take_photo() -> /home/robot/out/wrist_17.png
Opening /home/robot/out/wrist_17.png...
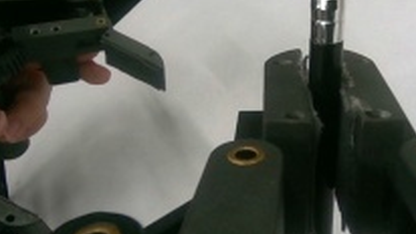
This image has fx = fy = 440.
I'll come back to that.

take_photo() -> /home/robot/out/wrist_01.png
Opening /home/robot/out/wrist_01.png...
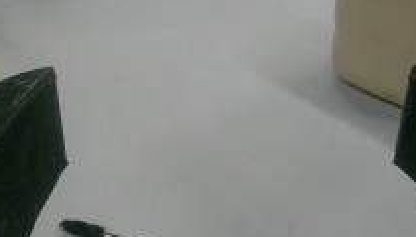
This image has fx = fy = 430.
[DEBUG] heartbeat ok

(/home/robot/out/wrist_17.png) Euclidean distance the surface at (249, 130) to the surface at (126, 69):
0.18 metres
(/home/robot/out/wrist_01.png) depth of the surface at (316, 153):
0.25 metres
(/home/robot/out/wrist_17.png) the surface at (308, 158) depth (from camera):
0.08 metres
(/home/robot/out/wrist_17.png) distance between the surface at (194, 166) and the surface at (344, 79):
0.19 metres
